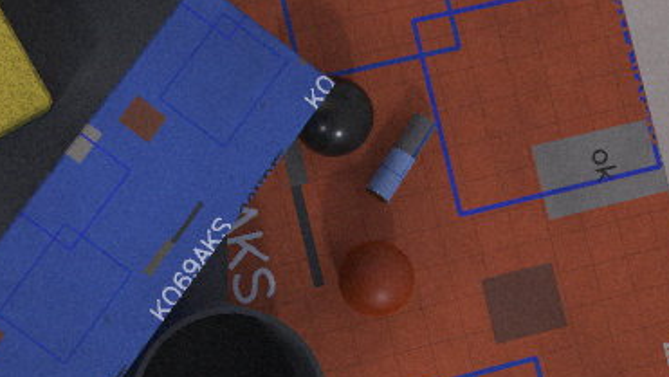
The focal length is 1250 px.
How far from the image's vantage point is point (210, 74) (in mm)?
367

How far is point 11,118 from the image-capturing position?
0.605m

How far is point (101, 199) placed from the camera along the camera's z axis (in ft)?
1.175

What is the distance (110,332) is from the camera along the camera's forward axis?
35.7cm

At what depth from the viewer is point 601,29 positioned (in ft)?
2.358

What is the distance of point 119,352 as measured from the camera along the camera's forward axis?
0.357 m

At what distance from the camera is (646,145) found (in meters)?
0.721
